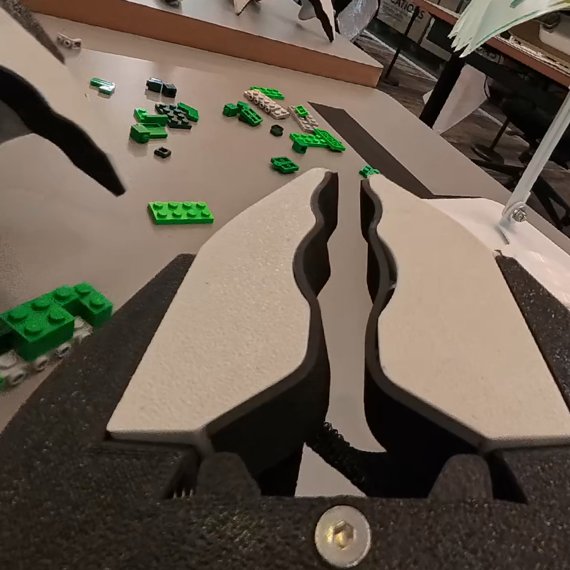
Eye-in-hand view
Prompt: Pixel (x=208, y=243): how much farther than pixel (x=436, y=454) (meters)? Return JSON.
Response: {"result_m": 0.029}

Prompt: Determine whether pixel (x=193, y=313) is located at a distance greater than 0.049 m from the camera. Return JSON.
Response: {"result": true}

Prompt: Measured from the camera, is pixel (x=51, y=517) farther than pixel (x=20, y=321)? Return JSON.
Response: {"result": false}

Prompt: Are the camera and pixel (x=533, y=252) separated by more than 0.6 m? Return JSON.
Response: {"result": false}

